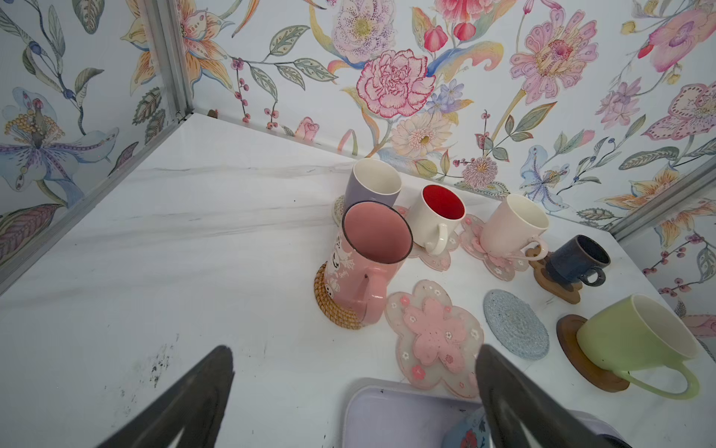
Operator: Tell me how much farther the gripper must advance to line up with the grey knitted coaster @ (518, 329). I need it in inches. Answer in a sentence.
Robot: The approach-axis offset between the TCP and the grey knitted coaster is 8.7 inches.
Operator: For alignment with the grey knitted coaster, would you move the gripper left or right? Answer in a sentence.
Robot: To reach the grey knitted coaster, the hand has to go right.
